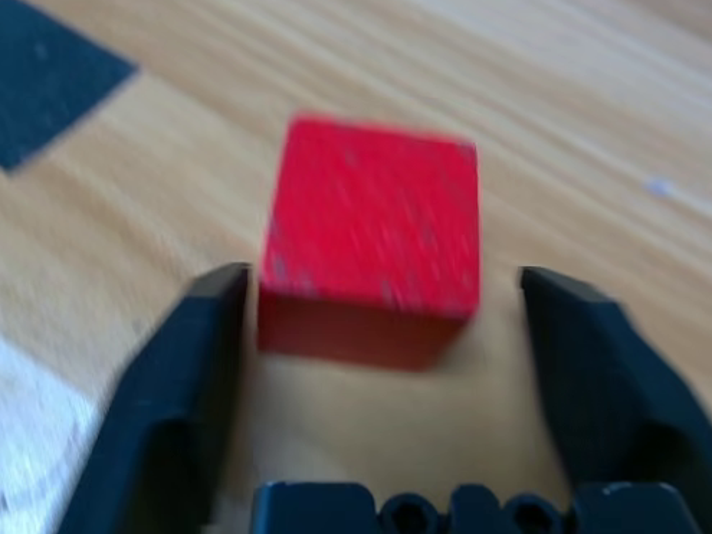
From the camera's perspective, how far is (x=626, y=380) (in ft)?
0.290

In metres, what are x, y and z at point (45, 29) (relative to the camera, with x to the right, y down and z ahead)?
(-0.092, -0.070, 0.161)

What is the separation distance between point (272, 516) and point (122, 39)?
0.151 metres

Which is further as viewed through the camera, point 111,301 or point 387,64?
point 387,64

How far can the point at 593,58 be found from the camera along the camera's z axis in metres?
0.184

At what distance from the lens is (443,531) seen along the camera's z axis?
63 millimetres

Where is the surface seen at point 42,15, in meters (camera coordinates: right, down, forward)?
(-0.094, -0.075, 0.164)

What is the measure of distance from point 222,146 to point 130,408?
0.091 metres

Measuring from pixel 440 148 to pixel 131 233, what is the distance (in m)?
0.074

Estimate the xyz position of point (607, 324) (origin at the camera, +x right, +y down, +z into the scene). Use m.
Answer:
(0.043, 0.010, 0.099)

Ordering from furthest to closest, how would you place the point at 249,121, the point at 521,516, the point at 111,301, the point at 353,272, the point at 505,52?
the point at 505,52, the point at 249,121, the point at 111,301, the point at 353,272, the point at 521,516

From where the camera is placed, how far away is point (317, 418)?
0.402 ft

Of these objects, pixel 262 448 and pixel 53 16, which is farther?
pixel 53 16

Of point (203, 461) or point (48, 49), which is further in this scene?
point (48, 49)

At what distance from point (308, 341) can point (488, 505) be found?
0.062 metres

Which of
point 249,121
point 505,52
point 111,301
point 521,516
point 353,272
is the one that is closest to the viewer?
point 521,516

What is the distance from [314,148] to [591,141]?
0.309ft

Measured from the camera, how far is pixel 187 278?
0.422ft

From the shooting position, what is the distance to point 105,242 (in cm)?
13.1

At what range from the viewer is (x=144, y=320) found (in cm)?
12.2

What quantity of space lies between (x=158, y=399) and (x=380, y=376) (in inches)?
2.43

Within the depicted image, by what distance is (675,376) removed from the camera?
88 mm

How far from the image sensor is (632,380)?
0.287ft
